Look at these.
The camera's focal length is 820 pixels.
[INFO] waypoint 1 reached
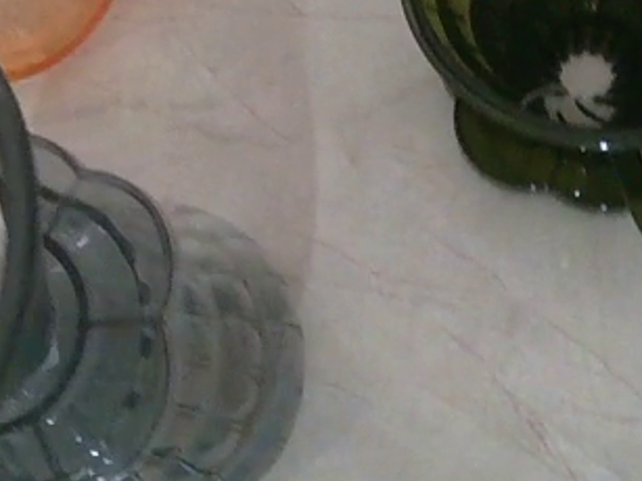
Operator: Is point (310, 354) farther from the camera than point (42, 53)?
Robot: no
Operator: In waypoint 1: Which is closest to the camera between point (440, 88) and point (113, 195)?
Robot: point (113, 195)
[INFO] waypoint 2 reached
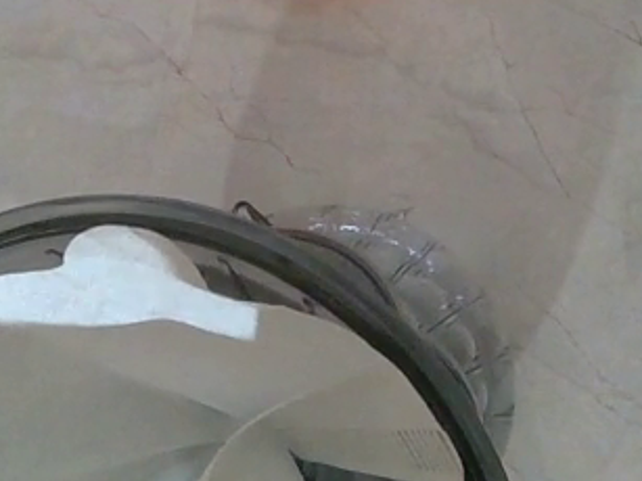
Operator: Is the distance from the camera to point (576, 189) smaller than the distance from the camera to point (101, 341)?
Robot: no
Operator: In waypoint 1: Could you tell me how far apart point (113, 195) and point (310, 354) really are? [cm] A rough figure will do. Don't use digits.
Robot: eleven centimetres
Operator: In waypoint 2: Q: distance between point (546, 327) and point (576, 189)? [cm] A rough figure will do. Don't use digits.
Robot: four centimetres
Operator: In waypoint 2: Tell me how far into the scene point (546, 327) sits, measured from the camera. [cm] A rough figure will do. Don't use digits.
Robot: twenty-six centimetres
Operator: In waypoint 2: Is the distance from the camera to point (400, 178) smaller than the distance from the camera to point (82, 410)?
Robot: no
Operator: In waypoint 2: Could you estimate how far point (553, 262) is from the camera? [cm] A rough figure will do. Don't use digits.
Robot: twenty-six centimetres
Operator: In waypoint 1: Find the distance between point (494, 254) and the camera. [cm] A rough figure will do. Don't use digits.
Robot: twenty-seven centimetres
